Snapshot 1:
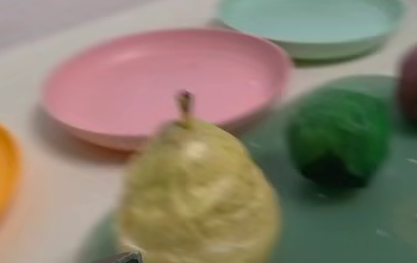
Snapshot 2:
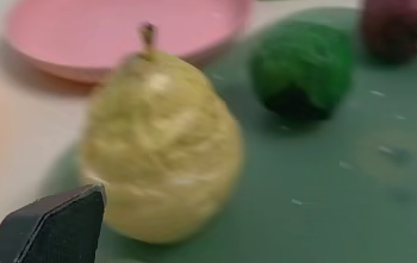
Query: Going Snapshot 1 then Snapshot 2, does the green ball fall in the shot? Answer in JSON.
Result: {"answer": "no"}
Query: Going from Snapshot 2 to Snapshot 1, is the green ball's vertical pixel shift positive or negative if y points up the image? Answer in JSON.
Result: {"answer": "negative"}
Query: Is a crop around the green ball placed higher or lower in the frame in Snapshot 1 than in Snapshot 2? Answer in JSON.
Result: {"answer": "lower"}
